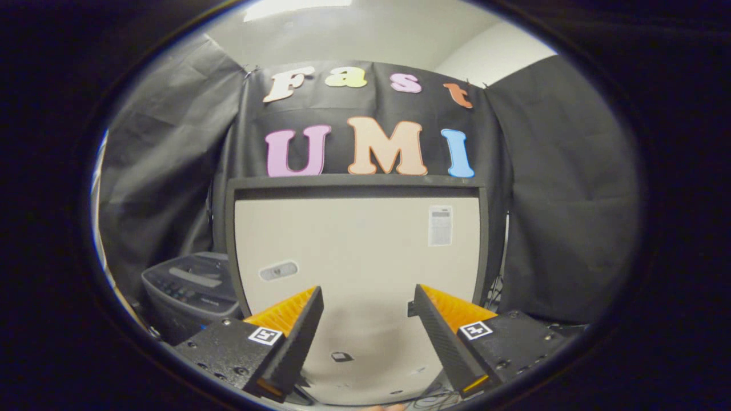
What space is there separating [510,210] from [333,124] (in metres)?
0.55

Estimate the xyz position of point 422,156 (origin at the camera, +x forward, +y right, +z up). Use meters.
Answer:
(0.406, 0.127, 0.152)

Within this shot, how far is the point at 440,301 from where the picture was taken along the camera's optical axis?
10.9cm

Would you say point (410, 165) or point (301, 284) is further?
point (410, 165)

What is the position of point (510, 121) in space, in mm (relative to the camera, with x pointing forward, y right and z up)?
(440, 513, 378)

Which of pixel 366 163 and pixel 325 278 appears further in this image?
pixel 366 163

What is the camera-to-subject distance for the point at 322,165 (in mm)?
388

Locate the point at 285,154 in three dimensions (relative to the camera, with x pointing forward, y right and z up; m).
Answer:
(0.382, -0.189, 0.153)

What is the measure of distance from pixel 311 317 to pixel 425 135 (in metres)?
0.47

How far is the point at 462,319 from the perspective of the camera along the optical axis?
0.257 feet

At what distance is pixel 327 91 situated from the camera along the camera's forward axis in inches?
15.81

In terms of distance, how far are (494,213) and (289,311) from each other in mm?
513

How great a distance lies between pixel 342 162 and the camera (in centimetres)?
39.1

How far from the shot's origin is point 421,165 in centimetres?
40.1

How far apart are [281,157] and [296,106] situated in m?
0.18

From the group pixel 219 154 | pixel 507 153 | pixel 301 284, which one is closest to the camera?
pixel 301 284

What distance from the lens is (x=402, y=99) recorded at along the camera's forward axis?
0.42 metres

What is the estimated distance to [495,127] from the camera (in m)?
0.45

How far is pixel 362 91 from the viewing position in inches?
16.19

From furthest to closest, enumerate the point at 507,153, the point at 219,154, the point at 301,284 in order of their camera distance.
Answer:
the point at 507,153 > the point at 219,154 > the point at 301,284

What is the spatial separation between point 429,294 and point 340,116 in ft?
1.49

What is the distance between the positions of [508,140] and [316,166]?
2.026 feet
